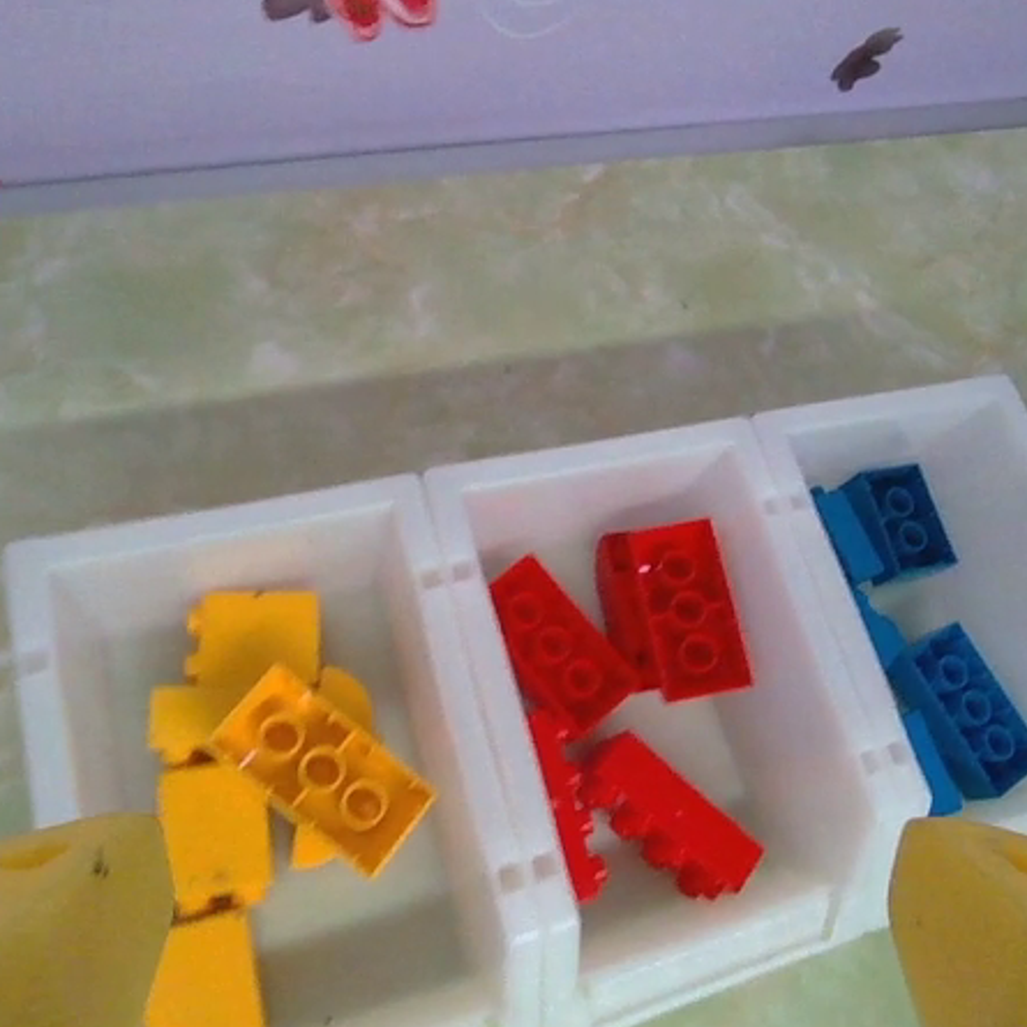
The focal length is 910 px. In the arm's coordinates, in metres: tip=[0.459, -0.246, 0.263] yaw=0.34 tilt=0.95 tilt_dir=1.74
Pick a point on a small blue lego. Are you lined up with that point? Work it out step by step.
Small blue lego: at (859, 561)
Where the gripper would land if lowered straight down: (366, 886)
Error right in the image ≈ 0.184 m
Error up in the image ≈ 0.125 m
Image right, in the arm's axes = (cos(yaw), sin(yaw)) = (cos(0.34), sin(0.34)) = (0.943, 0.333)
Image up, in the arm's axes = (-sin(yaw), cos(yaw)) = (-0.333, 0.943)
Move = error right · image right + error up · image up = 0.184 · (0.943, 0.333) + 0.125 · (-0.333, 0.943) = (0.132, 0.179) m
New position = tip + move = (0.459, -0.246) + (0.132, 0.179) = (0.591, -0.067) m
Length of the move = √(0.132² + 0.179²) = 0.222 m
Lined up (within 0.02 m)? 0.222 ≥ 0.02, so no
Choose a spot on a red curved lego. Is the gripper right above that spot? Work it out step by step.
Red curved lego: at (686, 834)
Where the gripper would land if lowered straight down: (366, 886)
Error right in the image ≈ 0.105 m
Error up in the image ≈ 0.018 m
Image right, in the arm's axes = (cos(yaw), sin(yaw)) = (cos(0.34), sin(0.34)) = (0.943, 0.333)
Image up, in the arm's axes = (-sin(yaw), cos(yaw)) = (-0.333, 0.943)
Move = error right · image right + error up · image up = 0.105 · (0.943, 0.333) + 0.018 · (-0.333, 0.943) = (0.093, 0.052) m
New position = tip + move = (0.459, -0.246) + (0.093, 0.052) = (0.552, -0.194) m
Length of the move = √(0.093² + 0.052²) = 0.107 m
Lined up (within 0.02 m)? 0.107 ≥ 0.02, so no
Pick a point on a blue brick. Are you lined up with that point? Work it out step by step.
Blue brick: at (942, 681)
Where the gripper would land if lowered straight down: (366, 886)
Error right in the image ≈ 0.223 m
Error up in the image ≈ 0.081 m
Image right, in the arm's axes = (cos(yaw), sin(yaw)) = (cos(0.34), sin(0.34)) = (0.943, 0.333)
Image up, in the arm's axes = (-sin(yaw), cos(yaw)) = (-0.333, 0.943)
Move = error right · image right + error up · image up = 0.223 · (0.943, 0.333) + 0.081 · (-0.333, 0.943) = (0.183, 0.151) m
New position = tip + move = (0.459, -0.246) + (0.183, 0.151) = (0.642, -0.095) m
Length of the move = √(0.183² + 0.151²) = 0.237 m
Lined up (within 0.02 m)? 0.237 ≥ 0.02, so no
